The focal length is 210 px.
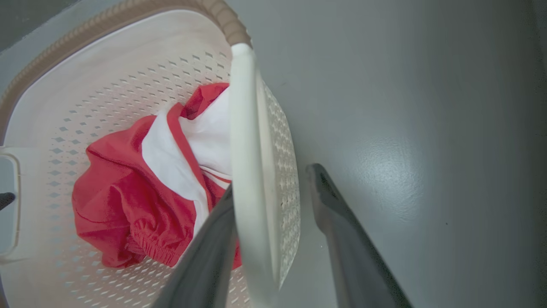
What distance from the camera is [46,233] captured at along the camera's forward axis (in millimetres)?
195

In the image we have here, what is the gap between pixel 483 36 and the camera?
18.3 centimetres

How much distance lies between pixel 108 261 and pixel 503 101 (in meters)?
0.415

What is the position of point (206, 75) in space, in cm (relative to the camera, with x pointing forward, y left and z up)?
(19.5, 6.4, 7.2)

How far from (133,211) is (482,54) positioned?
0.363m

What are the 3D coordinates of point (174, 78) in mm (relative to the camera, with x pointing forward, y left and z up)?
(200, 98, 71)

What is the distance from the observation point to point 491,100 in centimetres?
17.7

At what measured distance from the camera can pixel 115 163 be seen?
0.213 metres

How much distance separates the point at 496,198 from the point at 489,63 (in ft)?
0.400

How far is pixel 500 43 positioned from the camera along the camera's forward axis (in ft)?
0.541

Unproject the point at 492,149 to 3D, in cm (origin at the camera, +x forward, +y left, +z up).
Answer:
(17.7, -19.2, 0.1)

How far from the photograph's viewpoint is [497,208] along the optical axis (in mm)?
177

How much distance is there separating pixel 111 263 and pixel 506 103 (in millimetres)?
412

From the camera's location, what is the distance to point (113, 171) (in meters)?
0.214

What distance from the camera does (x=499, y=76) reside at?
0.169 metres

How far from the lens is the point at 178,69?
0.628 feet

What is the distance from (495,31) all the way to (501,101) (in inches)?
2.39

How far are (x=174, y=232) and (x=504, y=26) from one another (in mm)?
345
